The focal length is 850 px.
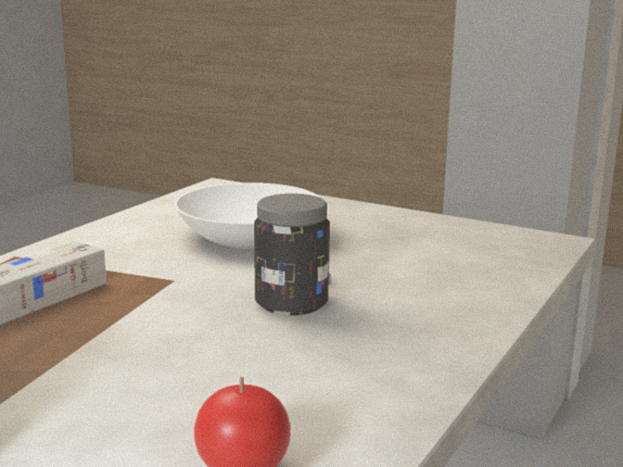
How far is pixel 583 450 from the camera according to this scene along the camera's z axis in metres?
2.33

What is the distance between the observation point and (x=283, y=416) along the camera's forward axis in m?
0.55

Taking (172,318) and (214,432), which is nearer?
(214,432)

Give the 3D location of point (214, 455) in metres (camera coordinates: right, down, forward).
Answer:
(-0.061, 0.139, 0.534)

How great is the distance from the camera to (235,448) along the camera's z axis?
0.53m

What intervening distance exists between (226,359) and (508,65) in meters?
1.62

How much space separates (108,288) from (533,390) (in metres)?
1.73

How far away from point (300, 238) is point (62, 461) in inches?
11.92

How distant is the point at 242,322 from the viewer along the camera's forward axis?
79.5cm

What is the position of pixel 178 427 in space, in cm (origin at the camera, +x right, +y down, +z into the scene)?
(-9.7, 14.1, 61.8)

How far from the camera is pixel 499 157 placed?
2221 millimetres

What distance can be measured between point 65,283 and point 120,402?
223mm

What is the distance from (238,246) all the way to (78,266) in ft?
0.65

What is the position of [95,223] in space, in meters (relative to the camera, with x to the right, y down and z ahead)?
(-0.275, -0.012, 1.079)

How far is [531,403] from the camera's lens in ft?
7.75

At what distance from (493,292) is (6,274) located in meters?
0.48

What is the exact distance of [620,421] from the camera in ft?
8.15

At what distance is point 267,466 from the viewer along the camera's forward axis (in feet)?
1.77

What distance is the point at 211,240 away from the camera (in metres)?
0.98
